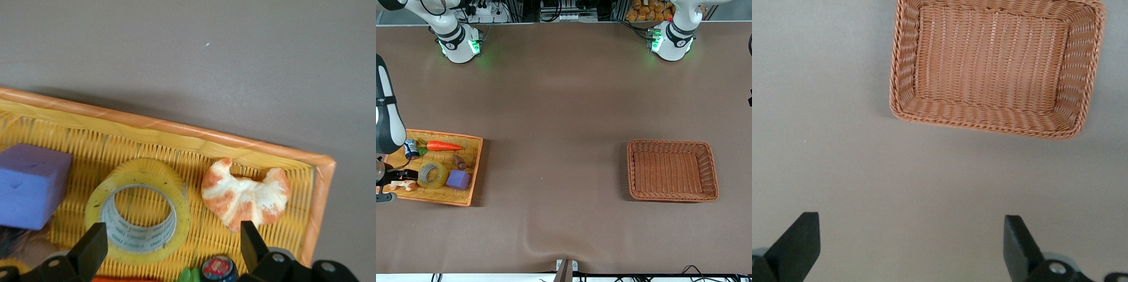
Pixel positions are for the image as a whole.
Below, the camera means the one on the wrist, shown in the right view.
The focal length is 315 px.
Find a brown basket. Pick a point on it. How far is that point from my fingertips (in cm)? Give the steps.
Where the fingertips would meet: pixel (912, 232), depth ≈ 16.4 cm
Brown basket: pixel (994, 53), depth ≈ 59.0 cm
Ahead = object depth − fingertip depth = 59.0 − 16.4 = 42.6 cm
Right of the fingertips ≈ 12.8 cm
Down from the fingertips ≈ -17.5 cm
Straight-line distance = √(ahead² + right² + down²) = √(42.6² + 12.8² + (-17.5)²) = 47.8 cm
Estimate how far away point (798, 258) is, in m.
0.13
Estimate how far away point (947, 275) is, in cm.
68.8
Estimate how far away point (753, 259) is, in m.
0.11
